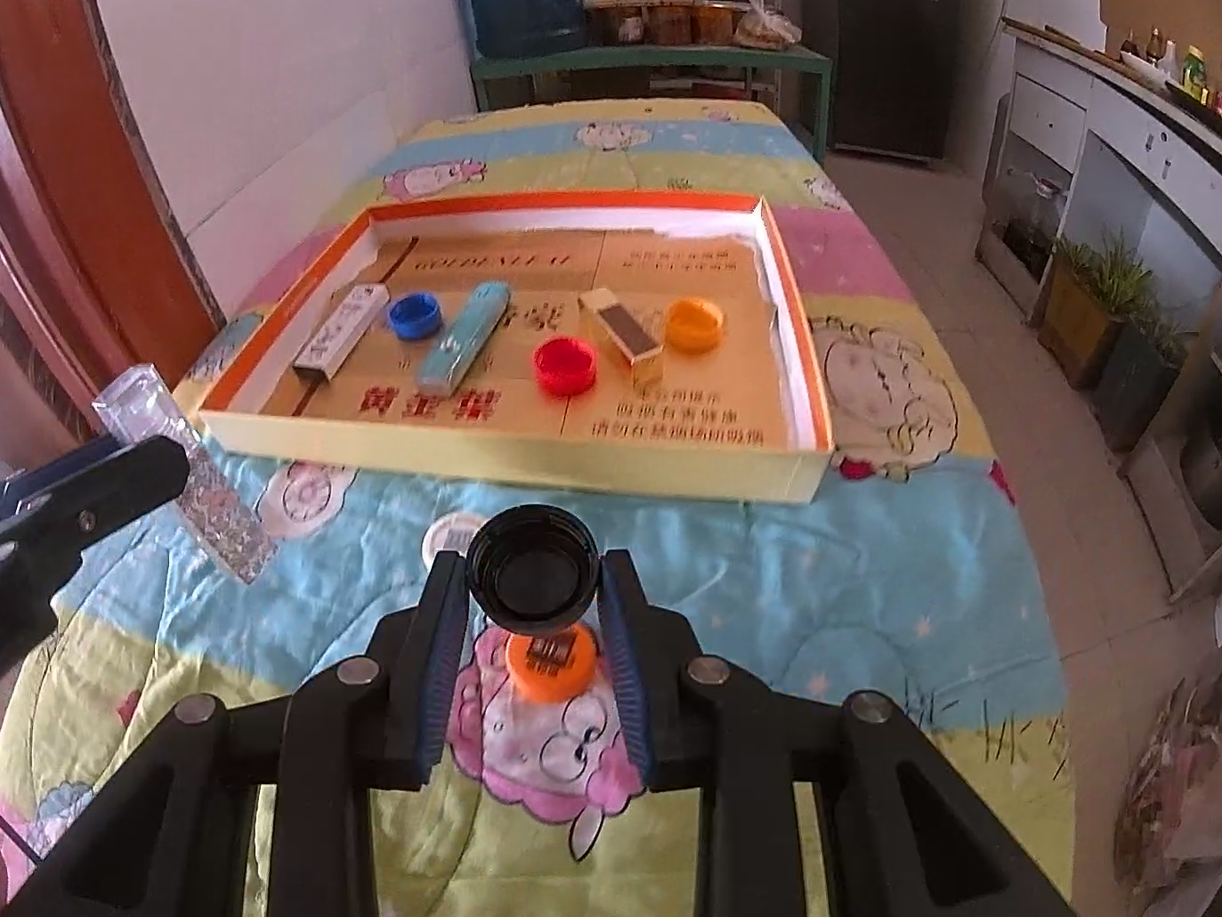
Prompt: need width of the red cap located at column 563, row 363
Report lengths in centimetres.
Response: About 3.1 centimetres, judging by the image.

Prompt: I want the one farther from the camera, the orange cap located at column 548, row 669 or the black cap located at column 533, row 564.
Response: I'd go with the orange cap.

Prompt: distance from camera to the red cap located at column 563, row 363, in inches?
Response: 10.7 inches from the camera.

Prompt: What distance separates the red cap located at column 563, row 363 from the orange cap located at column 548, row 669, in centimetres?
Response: They're about 15.4 centimetres apart.

